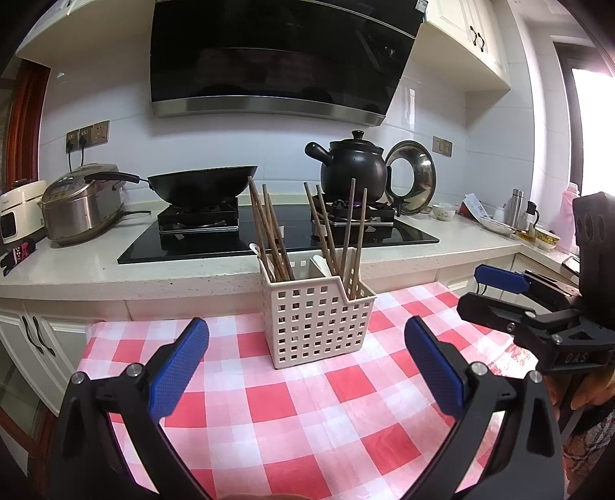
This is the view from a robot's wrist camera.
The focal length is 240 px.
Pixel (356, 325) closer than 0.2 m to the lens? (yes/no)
no
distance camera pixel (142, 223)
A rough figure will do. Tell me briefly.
About 0.63 m.
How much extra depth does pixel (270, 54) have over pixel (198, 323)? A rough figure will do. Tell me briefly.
About 0.46 m further away.
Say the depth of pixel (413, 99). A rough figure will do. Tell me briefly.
The camera is 0.95 m from pixel (413, 99).
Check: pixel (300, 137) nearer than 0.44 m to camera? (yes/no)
no
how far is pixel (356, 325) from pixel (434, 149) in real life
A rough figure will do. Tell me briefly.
Somewhere around 1.21 m.
